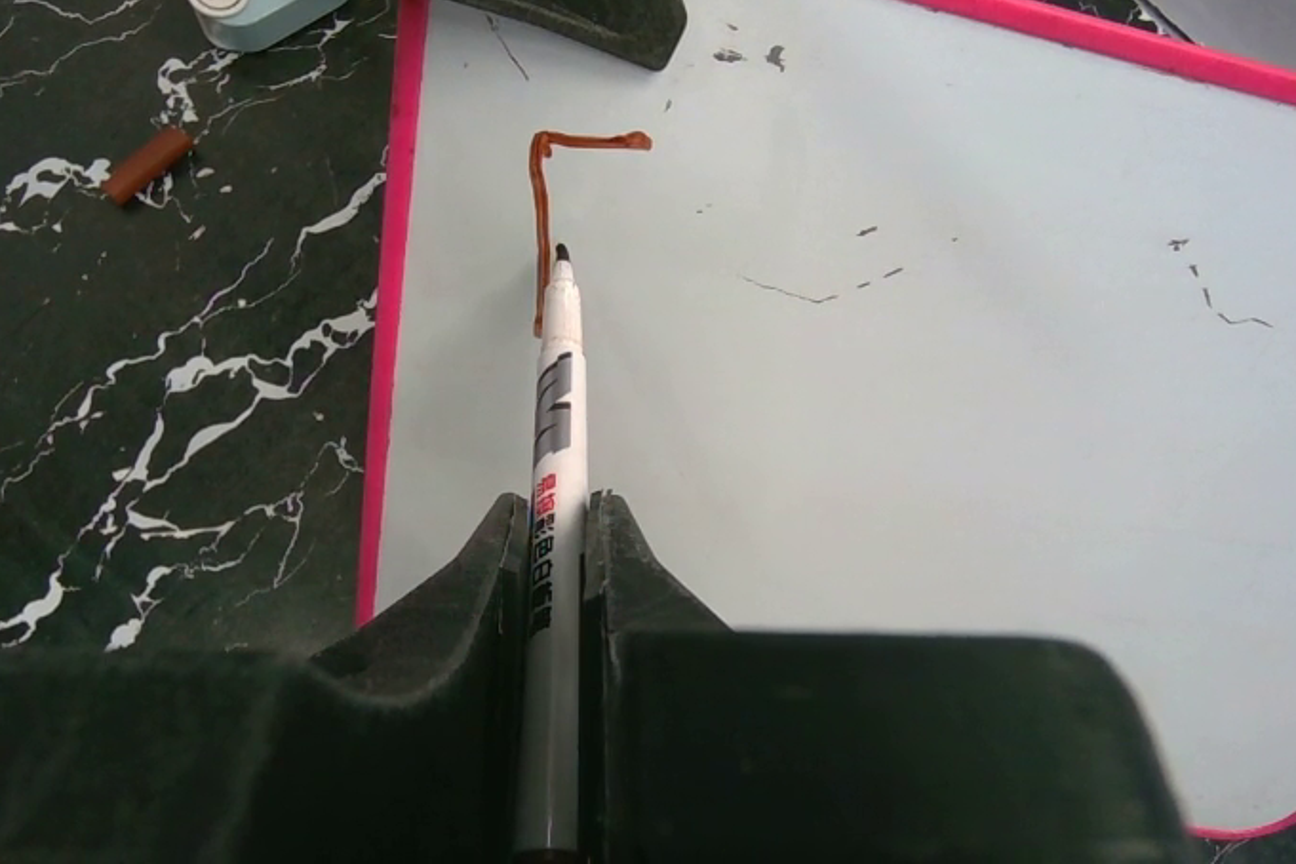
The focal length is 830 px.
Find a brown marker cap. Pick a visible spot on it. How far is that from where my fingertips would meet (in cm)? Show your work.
Where the fingertips would meet: pixel (560, 513), depth ≈ 14.9 cm
Brown marker cap: pixel (168, 145), depth ≈ 36.0 cm
Ahead = object depth - fingertip depth = 36.0 - 14.9 = 21.1 cm
Right of the fingertips ≈ -18.4 cm
Down from the fingertips ≈ -13.6 cm
Straight-line distance = √(ahead² + right² + down²) = √(21.1² + (-18.4)² + (-13.6)²) = 31.1 cm
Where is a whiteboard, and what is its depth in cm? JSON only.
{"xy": [1021, 412], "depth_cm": 22.7}
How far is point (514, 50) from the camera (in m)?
0.173
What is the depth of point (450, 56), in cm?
17.2
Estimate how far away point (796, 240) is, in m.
0.199
